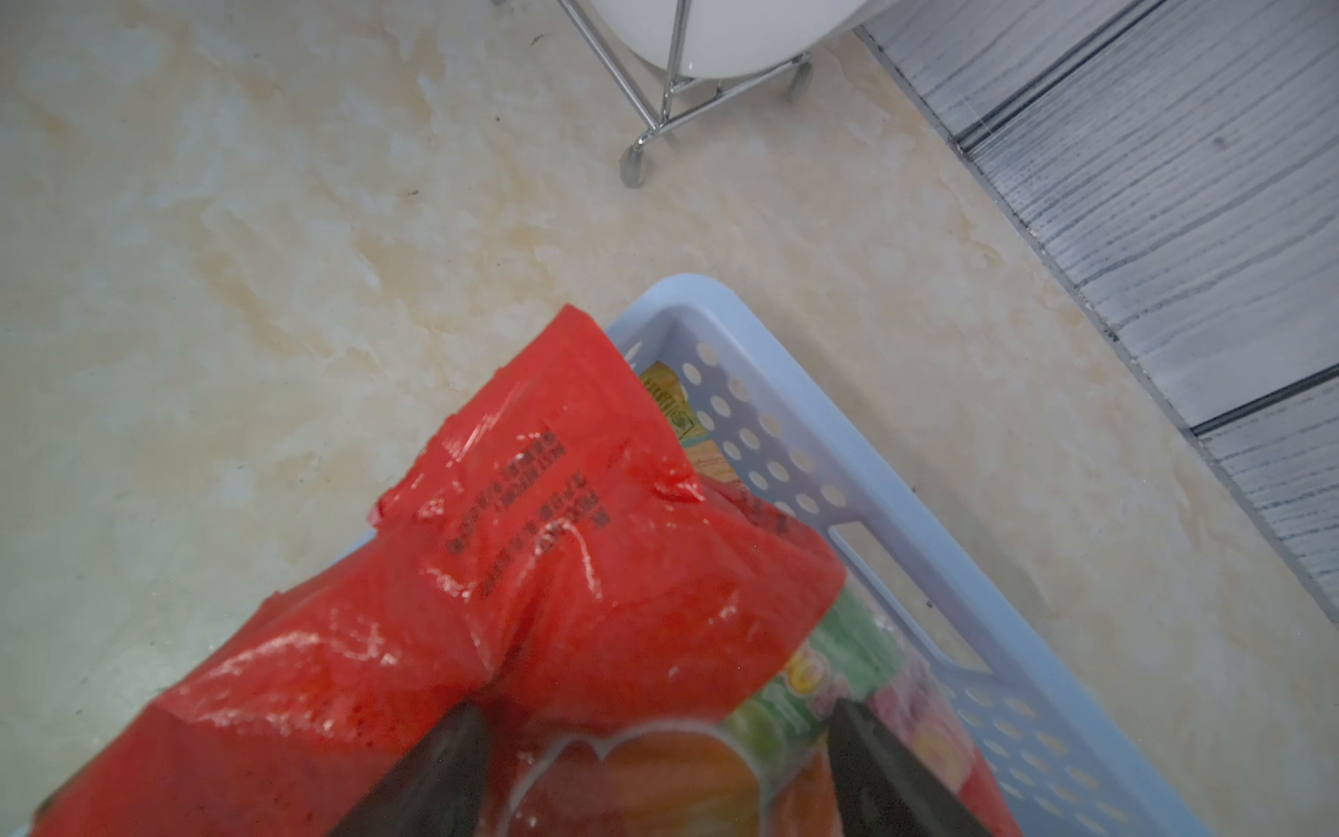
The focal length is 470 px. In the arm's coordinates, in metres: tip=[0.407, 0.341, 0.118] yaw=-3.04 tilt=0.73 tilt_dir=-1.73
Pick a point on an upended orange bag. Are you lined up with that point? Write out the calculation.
Upended orange bag: pixel (574, 585)
Where the gripper would land if lowered straight down: (608, 641)
Error right in the image ≈ -0.020 m
Error up in the image ≈ 0.024 m
Image right, in the arm's axes = (cos(yaw), sin(yaw)) = (cos(-3.04), sin(-3.04)) = (-0.995, -0.101)
Image up, in the arm's axes = (-sin(yaw), cos(yaw)) = (0.101, -0.995)
Move = error right * image right + error up * image up = -0.020 * (-0.995, -0.101) + 0.024 * (0.101, -0.995) = (0.022, -0.022) m
New position = tip + move = (0.407, 0.341) + (0.022, -0.022) = (0.429, 0.319) m
Distance to move = sqrt(0.022^2 + (-0.022)^2) = 0.031 m
Lined up (within 0.02 m)? 0.031 >= 0.02, so no
